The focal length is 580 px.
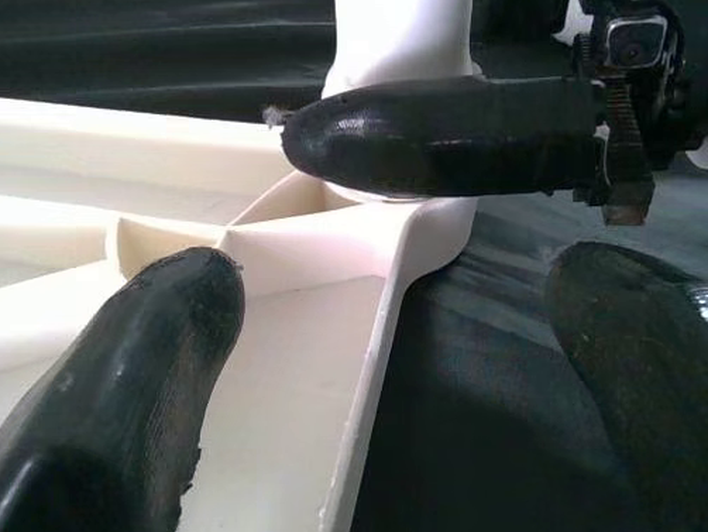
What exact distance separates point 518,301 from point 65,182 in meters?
0.184

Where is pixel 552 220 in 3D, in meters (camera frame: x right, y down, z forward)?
(0.080, -0.018, 0.230)

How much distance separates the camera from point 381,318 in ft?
0.556

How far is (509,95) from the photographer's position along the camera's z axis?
11.8cm

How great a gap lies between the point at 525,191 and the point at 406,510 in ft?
0.304

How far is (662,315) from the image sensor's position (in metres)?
0.070

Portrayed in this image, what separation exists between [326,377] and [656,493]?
0.349 feet

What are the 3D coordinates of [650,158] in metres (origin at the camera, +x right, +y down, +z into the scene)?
(0.074, -0.027, 0.141)

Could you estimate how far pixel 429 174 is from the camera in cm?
12.4

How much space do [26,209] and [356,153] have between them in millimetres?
120

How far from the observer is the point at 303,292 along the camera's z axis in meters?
0.193

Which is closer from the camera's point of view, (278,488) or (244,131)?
(278,488)

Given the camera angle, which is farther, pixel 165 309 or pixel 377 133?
pixel 377 133

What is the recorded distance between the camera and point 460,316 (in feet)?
0.659

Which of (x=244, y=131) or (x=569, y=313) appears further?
(x=244, y=131)

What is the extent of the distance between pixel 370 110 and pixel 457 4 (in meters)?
0.044

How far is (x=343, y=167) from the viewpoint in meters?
0.131

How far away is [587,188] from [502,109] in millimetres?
25

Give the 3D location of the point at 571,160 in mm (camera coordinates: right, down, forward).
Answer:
(45, -22, 117)

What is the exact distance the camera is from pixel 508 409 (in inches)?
6.98

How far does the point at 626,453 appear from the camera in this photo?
78mm

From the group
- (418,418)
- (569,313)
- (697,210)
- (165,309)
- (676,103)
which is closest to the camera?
(165,309)

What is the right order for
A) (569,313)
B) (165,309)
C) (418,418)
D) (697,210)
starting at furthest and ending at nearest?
1. (697,210)
2. (418,418)
3. (569,313)
4. (165,309)
